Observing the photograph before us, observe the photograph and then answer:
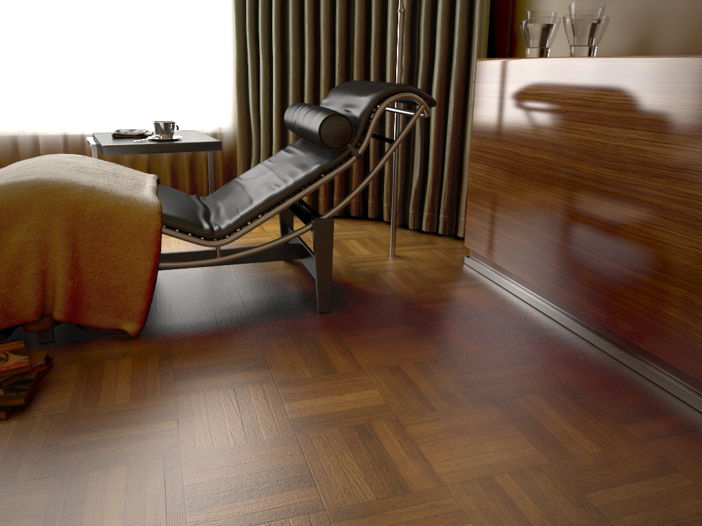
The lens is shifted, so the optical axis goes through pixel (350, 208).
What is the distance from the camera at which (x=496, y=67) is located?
7.78 feet

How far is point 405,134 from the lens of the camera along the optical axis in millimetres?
2124

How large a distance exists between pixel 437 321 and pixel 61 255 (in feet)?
4.01

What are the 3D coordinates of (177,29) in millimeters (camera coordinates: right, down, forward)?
(-1007, -1040, 3521)

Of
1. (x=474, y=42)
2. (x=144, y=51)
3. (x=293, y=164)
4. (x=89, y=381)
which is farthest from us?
(x=144, y=51)

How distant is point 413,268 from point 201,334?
1039 millimetres

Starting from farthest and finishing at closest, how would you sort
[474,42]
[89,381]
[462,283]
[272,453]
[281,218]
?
[474,42], [281,218], [462,283], [89,381], [272,453]

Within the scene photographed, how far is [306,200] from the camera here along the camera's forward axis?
11.4 ft

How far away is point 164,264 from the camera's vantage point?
196cm

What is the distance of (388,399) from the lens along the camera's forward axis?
5.23 feet

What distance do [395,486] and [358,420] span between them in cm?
25

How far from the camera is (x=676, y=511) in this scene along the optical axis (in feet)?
3.95

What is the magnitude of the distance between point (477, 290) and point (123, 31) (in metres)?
2.45

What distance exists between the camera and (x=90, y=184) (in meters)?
1.87

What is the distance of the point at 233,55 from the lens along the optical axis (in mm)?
3652

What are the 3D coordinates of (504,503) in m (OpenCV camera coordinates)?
(0.31, 0.59, 1.22)

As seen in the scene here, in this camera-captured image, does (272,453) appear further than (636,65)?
No

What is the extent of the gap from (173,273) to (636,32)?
6.72 feet

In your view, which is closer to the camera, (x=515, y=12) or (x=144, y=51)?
(x=515, y=12)

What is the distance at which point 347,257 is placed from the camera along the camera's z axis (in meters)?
2.79

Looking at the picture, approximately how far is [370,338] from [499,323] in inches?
18.5

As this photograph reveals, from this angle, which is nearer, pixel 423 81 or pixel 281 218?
pixel 281 218

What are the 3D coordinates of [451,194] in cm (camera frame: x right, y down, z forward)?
(51, -7, 307)
